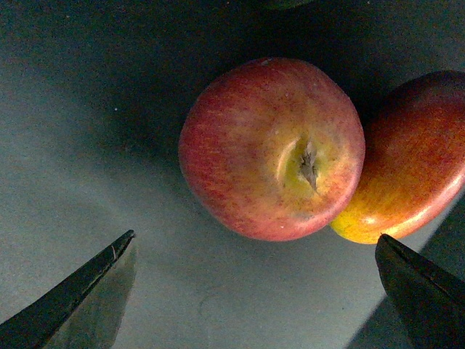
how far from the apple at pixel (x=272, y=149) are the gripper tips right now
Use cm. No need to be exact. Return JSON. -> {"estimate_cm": 3}
